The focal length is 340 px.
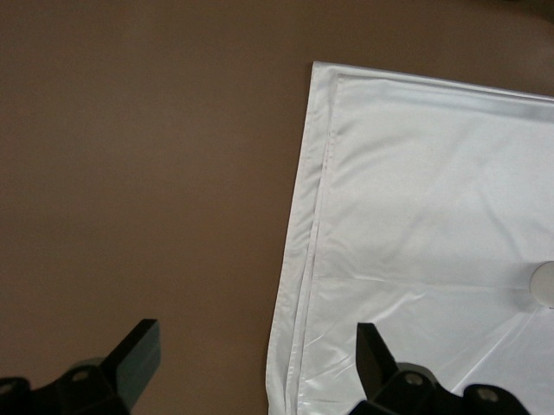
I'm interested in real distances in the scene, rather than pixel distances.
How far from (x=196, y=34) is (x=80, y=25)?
0.191 meters

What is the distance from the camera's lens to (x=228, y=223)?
59.6 cm

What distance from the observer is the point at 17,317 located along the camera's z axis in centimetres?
60.3

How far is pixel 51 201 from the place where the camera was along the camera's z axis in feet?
1.904

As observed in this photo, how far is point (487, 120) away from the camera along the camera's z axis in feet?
1.911

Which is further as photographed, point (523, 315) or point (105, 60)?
point (523, 315)

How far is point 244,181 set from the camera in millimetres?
588

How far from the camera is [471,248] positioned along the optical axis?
611mm

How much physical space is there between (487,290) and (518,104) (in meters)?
0.339

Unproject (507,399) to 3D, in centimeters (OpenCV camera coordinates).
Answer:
(6.4, 5.3, 9.4)

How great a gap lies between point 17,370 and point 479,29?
1022 mm

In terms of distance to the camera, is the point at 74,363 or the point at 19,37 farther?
the point at 74,363

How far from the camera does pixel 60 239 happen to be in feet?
1.930

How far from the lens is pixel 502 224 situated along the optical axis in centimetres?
60.8

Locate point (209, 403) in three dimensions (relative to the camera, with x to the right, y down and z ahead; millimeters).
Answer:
(-134, 369, 639)

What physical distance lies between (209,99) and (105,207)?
262 millimetres

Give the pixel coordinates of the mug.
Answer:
[545,284]
